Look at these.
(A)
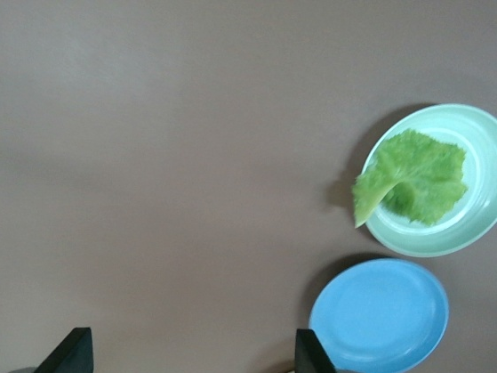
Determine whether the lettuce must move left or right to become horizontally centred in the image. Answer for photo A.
left
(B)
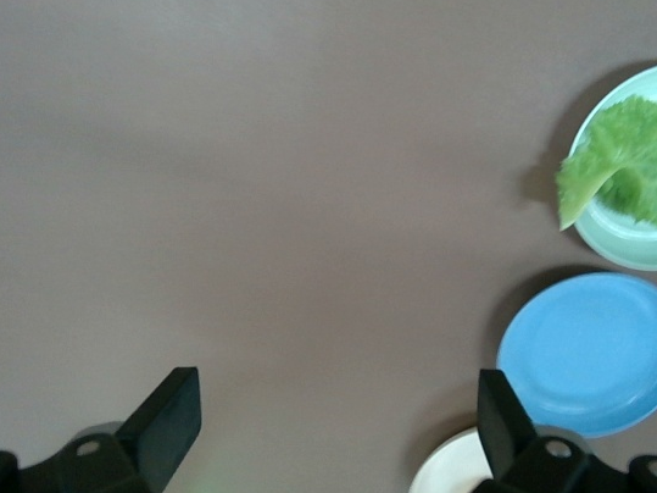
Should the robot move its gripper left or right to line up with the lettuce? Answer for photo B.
right
